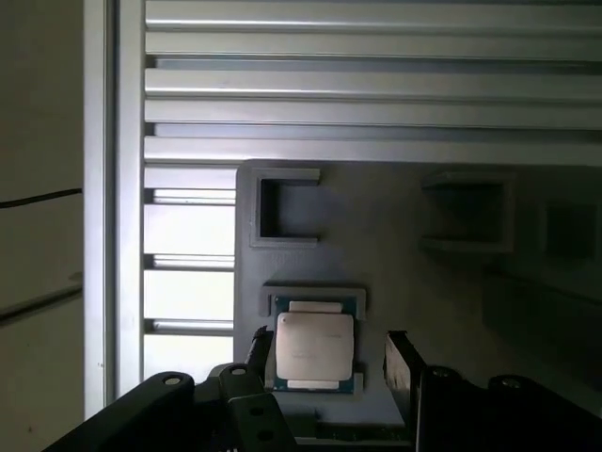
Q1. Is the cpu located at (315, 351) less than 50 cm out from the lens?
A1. yep

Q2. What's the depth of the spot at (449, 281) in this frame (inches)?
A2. approximately 8.5 in

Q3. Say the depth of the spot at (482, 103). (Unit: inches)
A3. approximately 8.5 in

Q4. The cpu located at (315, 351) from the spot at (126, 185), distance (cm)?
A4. approximately 14.8 cm

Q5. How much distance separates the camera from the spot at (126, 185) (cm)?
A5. approximately 22.3 cm

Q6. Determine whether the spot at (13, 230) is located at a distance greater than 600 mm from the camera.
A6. yep

